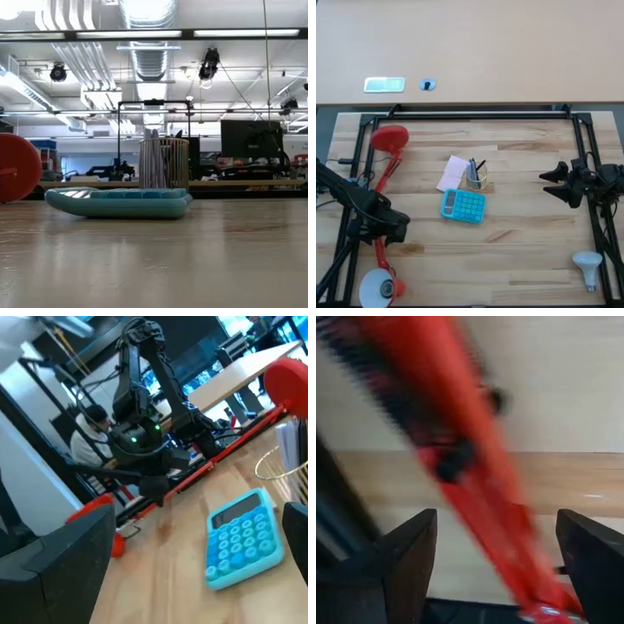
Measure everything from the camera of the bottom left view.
Can you tell me the distance from the gripper's fingers to the turquoise calculator near (x=245, y=538) (metres)?
Answer: 0.286
